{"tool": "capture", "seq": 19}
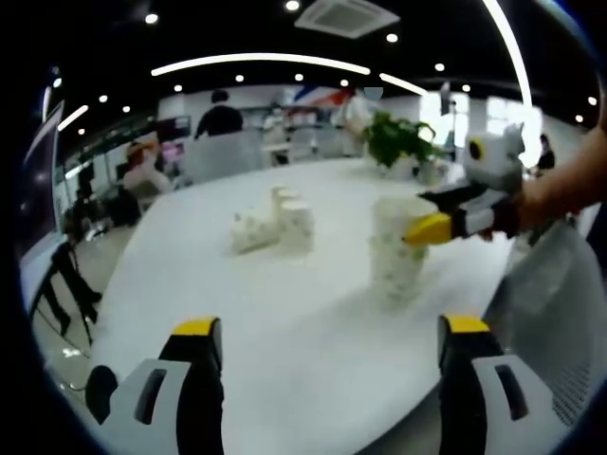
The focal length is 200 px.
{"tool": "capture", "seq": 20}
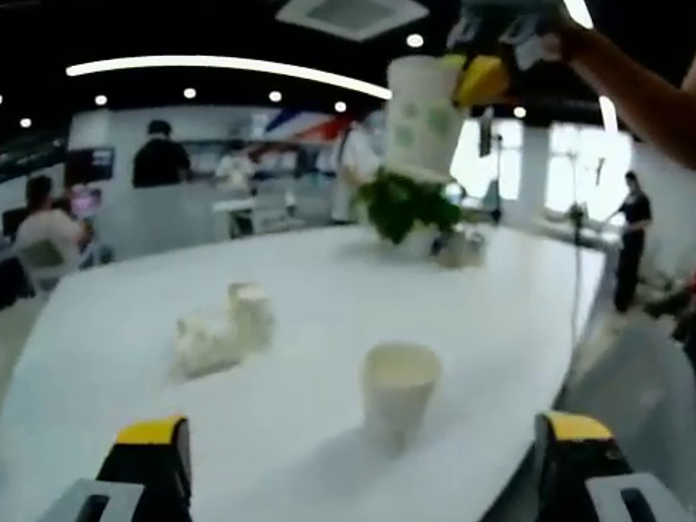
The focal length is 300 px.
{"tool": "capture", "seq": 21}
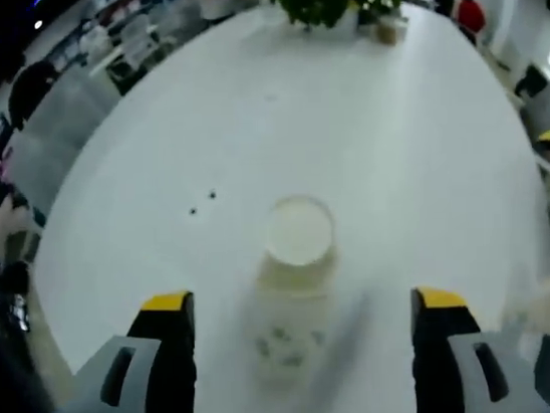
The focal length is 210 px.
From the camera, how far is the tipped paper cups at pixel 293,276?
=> about 8.5 in
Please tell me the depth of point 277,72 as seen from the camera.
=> about 15.4 in
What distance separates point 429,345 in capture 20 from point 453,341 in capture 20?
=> about 1.9 in
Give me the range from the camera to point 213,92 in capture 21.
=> about 15.6 in
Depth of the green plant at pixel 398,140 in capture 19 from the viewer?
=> about 28.6 in
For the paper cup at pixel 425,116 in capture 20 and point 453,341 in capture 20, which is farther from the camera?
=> point 453,341 in capture 20
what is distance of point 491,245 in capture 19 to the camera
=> about 13.7 in
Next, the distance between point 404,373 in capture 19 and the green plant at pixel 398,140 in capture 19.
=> about 31.7 in
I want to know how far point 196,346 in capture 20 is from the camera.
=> about 13.4 in
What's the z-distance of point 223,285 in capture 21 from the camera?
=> about 8.9 in
